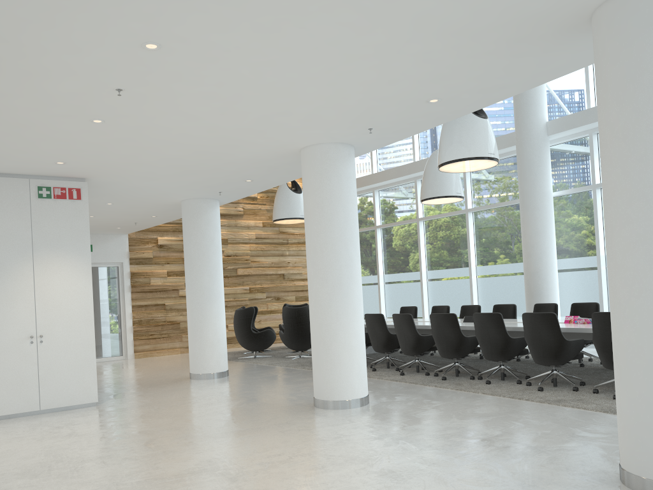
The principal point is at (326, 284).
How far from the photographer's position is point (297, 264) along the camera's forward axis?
16765mm

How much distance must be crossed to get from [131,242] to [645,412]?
12.8 m

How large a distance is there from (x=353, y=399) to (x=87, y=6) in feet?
15.5

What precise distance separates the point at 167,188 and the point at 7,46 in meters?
4.98

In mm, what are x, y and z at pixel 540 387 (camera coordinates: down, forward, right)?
(1258, 6882, 2604)

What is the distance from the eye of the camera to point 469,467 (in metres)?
4.18

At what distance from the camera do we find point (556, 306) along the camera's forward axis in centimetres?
955

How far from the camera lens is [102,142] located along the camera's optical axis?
6082 millimetres

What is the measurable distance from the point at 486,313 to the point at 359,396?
86.8 inches

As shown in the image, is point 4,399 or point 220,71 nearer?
point 220,71

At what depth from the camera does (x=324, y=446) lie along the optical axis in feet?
16.4

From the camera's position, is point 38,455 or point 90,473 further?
point 38,455

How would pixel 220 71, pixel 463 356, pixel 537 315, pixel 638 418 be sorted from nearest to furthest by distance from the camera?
pixel 638 418 → pixel 220 71 → pixel 537 315 → pixel 463 356

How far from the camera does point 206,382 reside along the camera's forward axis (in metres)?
9.29

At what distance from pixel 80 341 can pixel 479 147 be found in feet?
19.9

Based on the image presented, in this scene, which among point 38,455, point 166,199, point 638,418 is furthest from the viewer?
point 166,199

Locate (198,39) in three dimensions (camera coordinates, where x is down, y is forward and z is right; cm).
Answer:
(-165, 381, -87)

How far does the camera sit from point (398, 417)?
596cm

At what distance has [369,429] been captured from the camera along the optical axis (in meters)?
5.51

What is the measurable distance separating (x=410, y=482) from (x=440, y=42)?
3127 millimetres

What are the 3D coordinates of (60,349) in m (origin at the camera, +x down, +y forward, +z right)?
(0.86, 7.44, -3.50)

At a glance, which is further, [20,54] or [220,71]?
[220,71]

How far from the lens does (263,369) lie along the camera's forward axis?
414 inches
